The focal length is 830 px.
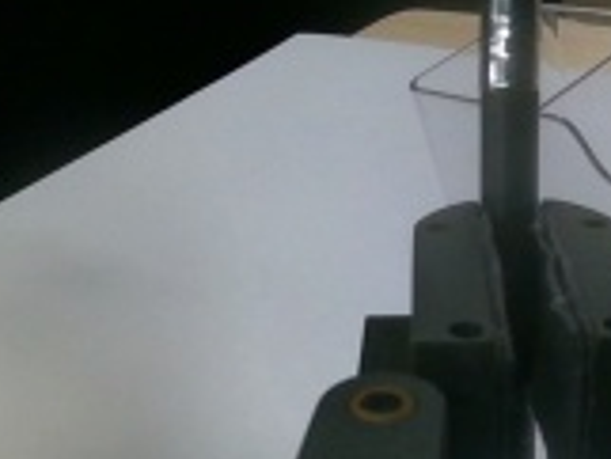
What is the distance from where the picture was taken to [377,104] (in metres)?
0.486

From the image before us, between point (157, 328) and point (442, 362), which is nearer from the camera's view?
point (442, 362)

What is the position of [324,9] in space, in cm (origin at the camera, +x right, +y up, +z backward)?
(3.8, 38.8, -146.5)

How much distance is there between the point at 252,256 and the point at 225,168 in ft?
0.347

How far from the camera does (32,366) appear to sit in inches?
14.76

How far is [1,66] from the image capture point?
3.908 feet

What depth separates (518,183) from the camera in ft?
0.319

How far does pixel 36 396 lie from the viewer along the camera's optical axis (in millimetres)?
355

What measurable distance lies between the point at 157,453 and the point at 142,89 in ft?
3.598

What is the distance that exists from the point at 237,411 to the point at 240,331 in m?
0.046

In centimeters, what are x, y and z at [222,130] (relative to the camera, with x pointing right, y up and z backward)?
(-5.0, 6.2, -53.4)

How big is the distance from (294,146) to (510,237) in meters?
0.386

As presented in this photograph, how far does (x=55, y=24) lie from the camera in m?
1.226

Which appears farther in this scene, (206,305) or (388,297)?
(206,305)

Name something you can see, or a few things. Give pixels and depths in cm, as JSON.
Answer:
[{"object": "stick", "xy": [510, 55], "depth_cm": 9.8}]

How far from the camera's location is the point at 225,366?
32.7cm

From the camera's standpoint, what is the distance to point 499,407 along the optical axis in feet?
0.251

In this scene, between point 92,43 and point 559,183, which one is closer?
point 559,183
